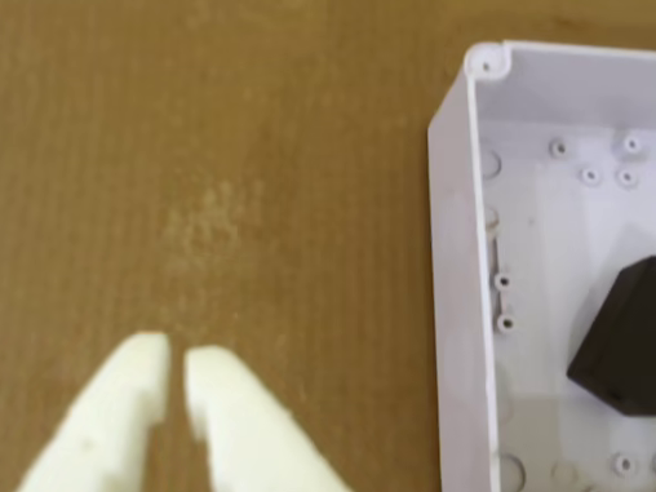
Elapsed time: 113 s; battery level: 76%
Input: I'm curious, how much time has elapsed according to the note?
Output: The elapsed time is 113 s.
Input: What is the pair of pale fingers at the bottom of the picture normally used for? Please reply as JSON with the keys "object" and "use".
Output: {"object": "gripper fingers", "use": "grasping and holding objects"}
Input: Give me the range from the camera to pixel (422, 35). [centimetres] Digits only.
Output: 26.5
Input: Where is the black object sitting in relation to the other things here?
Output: Inside the white plastic box
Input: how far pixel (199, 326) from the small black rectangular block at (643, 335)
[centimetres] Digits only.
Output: 9.8
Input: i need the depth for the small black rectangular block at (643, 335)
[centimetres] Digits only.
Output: 24.6
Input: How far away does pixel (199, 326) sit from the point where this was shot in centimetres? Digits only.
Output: 25.2
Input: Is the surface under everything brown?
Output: Yes, the surface is brown.
